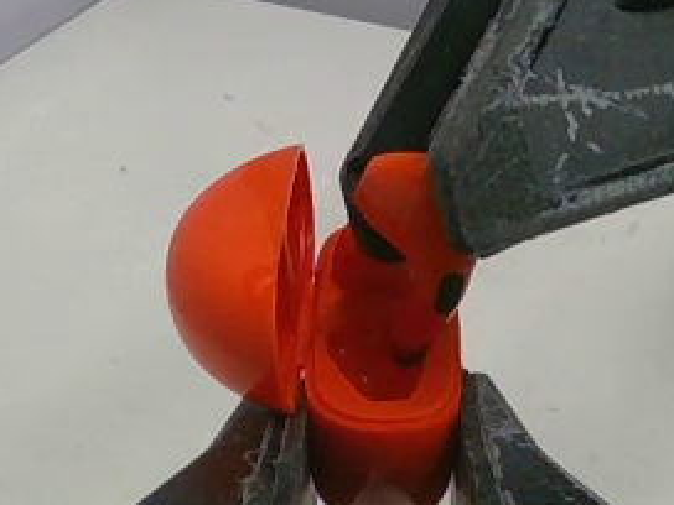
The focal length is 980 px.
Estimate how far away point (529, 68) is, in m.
0.11
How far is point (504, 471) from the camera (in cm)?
10.1
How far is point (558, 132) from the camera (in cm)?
11.0
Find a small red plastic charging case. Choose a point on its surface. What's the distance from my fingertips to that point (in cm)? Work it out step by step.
Where the fingertips would meet: at (388, 397), depth ≈ 14.9 cm
Small red plastic charging case: at (350, 330), depth ≈ 12.8 cm
Forward = object depth - fingertip depth = 12.8 - 14.9 = -2.1 cm
Right of the fingertips ≈ -0.5 cm
Down from the fingertips ≈ -1.1 cm
Total distance = √(forward² + right² + down²) = √((-2.1)² + (-0.5)² + (-1.1)²) = 2.4 cm
